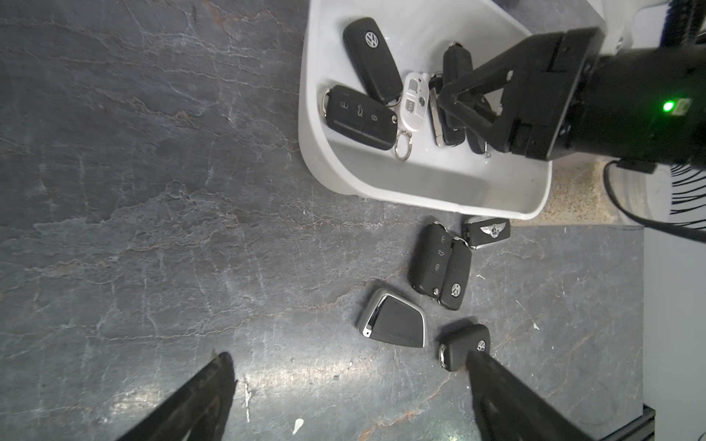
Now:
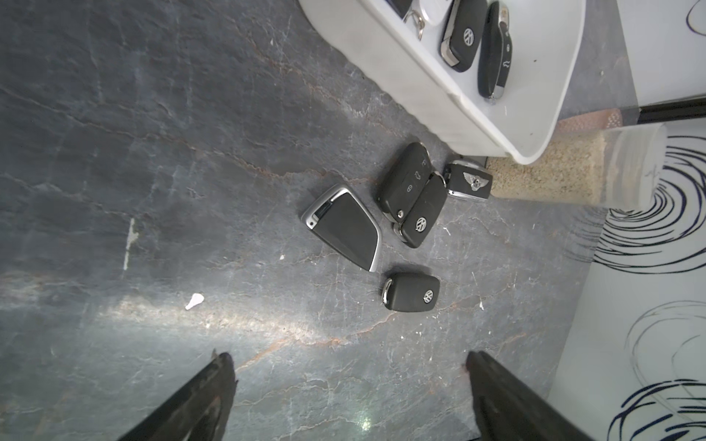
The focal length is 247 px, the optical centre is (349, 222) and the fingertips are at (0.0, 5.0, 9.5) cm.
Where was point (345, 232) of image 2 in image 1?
[394, 327]
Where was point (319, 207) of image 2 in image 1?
[370, 317]
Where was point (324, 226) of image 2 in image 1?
[377, 330]
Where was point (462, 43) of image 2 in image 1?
[451, 131]
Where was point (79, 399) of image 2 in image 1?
out of view
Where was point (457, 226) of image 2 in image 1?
[489, 267]
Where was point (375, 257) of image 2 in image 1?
[425, 334]
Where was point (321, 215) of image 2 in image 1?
[373, 322]
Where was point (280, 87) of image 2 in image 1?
[317, 240]
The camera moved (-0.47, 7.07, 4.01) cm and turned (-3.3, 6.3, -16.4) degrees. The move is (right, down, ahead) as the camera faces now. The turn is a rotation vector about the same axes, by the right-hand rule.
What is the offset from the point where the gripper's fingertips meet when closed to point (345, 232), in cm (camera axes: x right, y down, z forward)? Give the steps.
Same point in image 1: (394, 327)
Lens distortion: small, but non-square pixels can throw off triangulation
Depth ≈ 18.1 cm
Right of the camera = (x − centre x) × depth ÷ focal length = (345 − 349) × 18.1 ÷ 247 = -0.3 cm
Down from the camera = (y − centre y) × depth ÷ focal length = (232 − 222) × 18.1 ÷ 247 = 0.7 cm
Offset = (right, down, depth) − fingertips = (-0.3, 0.7, 18.1) − (0.0, 5.0, 9.5) = (-0.3, -4.3, 8.6) cm
Would closing now pinch that exact spot? no
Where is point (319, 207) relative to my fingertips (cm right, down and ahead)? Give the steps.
Same point in image 1: (370, 317)
Lens distortion: small, but non-square pixels can throw off triangulation
Depth ≈ 17.0 cm
Right of the camera = (x − centre x) × depth ÷ focal length = (319 − 349) × 17.0 ÷ 247 = -2.1 cm
Down from the camera = (y − centre y) × depth ÷ focal length = (207 − 222) × 17.0 ÷ 247 = -1.0 cm
Offset = (right, down, depth) − fingertips = (-2.1, -1.0, 17.0) − (0.0, 5.0, 9.5) = (-2.1, -6.0, 7.5) cm
Would closing now pinch that exact spot? no
